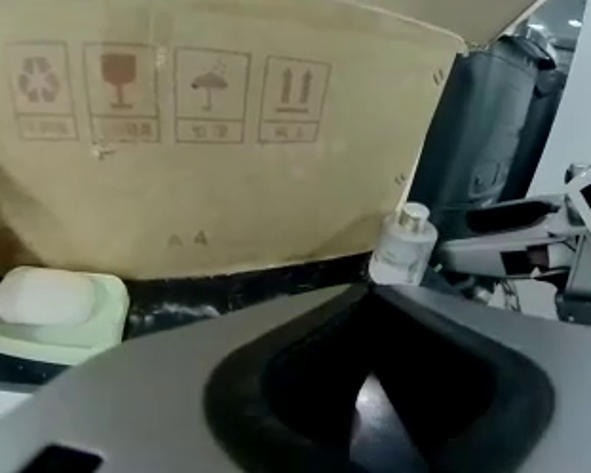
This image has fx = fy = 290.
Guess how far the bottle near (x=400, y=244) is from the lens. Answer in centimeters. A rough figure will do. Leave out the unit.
30
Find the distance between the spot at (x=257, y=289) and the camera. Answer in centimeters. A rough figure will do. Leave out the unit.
32
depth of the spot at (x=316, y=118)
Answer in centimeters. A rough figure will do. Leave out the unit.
22
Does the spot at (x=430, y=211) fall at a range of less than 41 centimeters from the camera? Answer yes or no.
no
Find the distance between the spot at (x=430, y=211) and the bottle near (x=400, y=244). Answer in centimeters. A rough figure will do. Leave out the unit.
61
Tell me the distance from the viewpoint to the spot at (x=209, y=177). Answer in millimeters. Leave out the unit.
238
